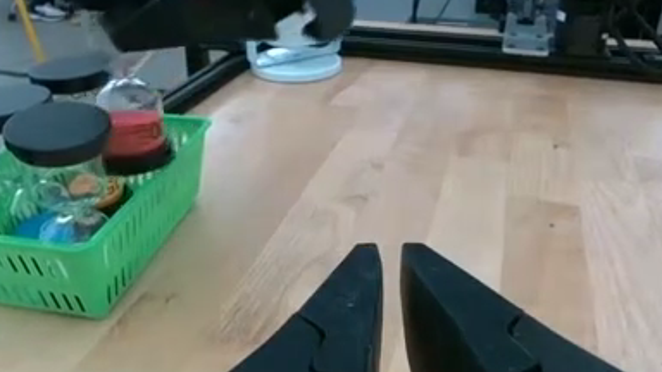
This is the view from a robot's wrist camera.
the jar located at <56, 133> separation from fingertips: 20cm
